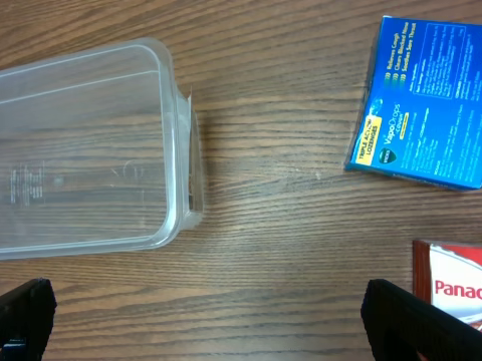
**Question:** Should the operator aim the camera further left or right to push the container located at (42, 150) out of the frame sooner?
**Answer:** right

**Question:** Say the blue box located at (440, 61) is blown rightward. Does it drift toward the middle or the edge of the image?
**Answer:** the edge

